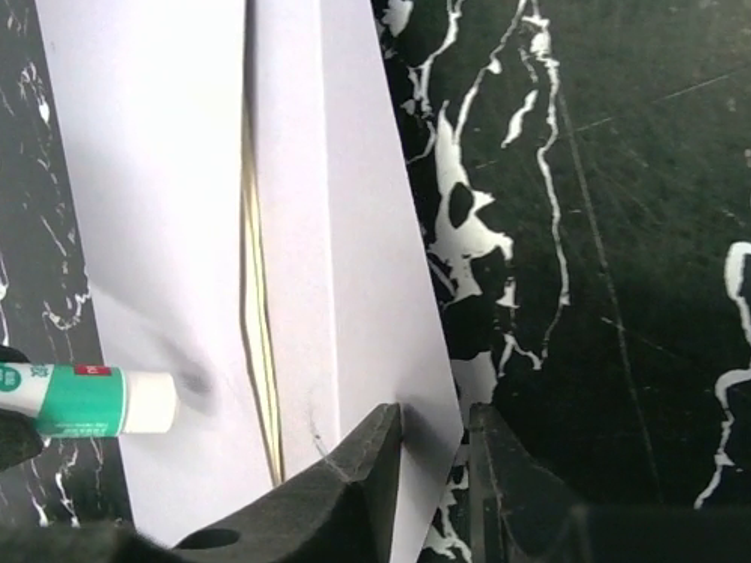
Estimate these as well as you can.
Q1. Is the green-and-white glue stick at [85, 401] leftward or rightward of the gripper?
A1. Left.

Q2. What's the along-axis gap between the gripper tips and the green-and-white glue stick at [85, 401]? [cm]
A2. 1.5 cm.

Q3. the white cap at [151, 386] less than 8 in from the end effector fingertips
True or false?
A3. True.

